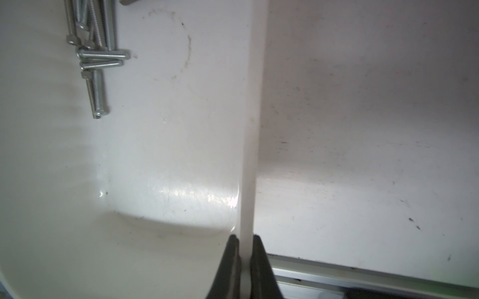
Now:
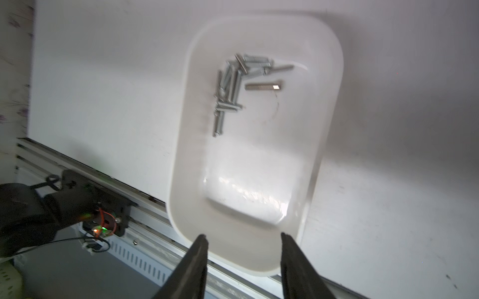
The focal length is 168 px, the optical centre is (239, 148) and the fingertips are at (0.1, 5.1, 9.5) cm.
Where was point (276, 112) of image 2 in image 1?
[189, 53]
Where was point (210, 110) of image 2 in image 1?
[75, 73]
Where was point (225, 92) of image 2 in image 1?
[90, 30]
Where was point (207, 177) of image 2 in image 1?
[106, 189]
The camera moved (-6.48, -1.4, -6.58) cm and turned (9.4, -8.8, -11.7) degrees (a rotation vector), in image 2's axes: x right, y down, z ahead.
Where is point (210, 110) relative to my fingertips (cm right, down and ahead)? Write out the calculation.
Same point in image 1: (75, 73)
Lens distortion: small
With the camera's turn undone = (75, 73) rotated by (-9.4, 8.8, 11.7) degrees = (139, 87)
Disparity in x = 139 - 210 = -71 px
Pixels from centre = 139 - 239 = -100 px
Depth = (focal length · move right - pixels from centre · move ahead) / disparity = (168 · (-6.48) - (-100) · (-6.58)) / (-71) = (-1088.64 - 658) / (-71) = -1746.64 / (-71) = 24.6 cm
Right of the camera ≈ -4.2 cm
Down from the camera ≈ -5.2 cm
From the fingertips = (right, down, depth) - fingertips = (-4.2, -5.2, 24.6) - (0.1, 5.1, 9.5) = (-4.3, -10.3, 15.1) cm
Would closing now pinch that exact spot? no
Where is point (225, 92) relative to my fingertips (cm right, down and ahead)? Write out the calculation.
Same point in image 1: (90, 30)
Lens distortion: small
With the camera's turn undone = (90, 30) rotated by (-9.4, 8.8, 11.7) degrees = (160, 56)
Disparity in x = 160 - 225 = -65 px
Pixels from centre = 160 - 239 = -79 px
Depth = (focal length · move right - pixels from centre · move ahead) / disparity = (168 · (-6.48) - (-79) · (-6.58)) / (-65) = (-1088.64 - 519.82) / (-65) = -1608.46 / (-65) = 24.7 cm
Right of the camera ≈ -2.0 cm
Down from the camera ≈ -7.8 cm
From the fingertips = (right, down, depth) - fingertips = (-2.0, -7.8, 24.7) - (0.1, 5.1, 9.5) = (-2.1, -12.9, 15.2) cm
Would closing now pinch that exact spot? no
